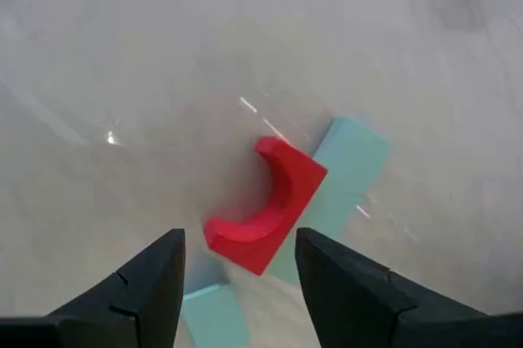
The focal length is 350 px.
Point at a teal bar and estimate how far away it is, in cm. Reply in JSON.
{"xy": [346, 157], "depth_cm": 18.6}
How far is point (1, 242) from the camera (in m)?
0.183
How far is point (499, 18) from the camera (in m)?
0.189
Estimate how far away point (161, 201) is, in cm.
18.7
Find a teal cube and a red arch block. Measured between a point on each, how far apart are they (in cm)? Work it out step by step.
Teal cube: at (213, 319), depth ≈ 18.5 cm
Red arch block: at (269, 209), depth ≈ 18.5 cm
Gap across the image ≈ 6.7 cm
Depth gap = 18.5 - 18.5 = 0.0 cm
Straight-line distance = sqrt(gap across the image^2 + depth gap^2) = sqrt(6.7^2 + 0.0^2) = 6.7 cm
